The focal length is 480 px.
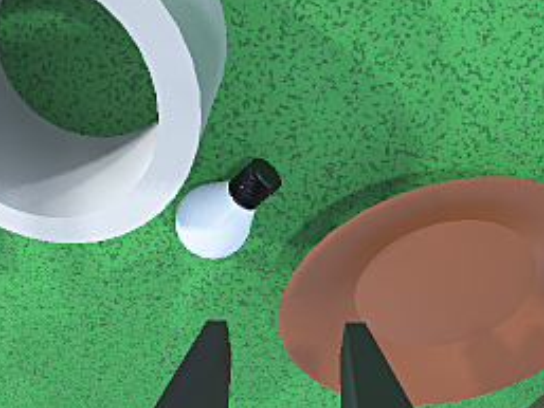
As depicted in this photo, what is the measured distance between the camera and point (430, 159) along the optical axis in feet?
0.580

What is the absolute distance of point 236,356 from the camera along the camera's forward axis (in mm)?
265

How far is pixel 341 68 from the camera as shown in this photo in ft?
0.514

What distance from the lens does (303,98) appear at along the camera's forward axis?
16.5 centimetres

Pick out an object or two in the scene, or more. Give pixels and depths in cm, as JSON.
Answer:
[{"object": "bulb", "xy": [225, 210], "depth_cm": 16.8}, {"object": "plate", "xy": [454, 286], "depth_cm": 21.4}]

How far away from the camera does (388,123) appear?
169mm

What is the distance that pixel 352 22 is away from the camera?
0.480ft

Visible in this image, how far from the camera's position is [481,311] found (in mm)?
225
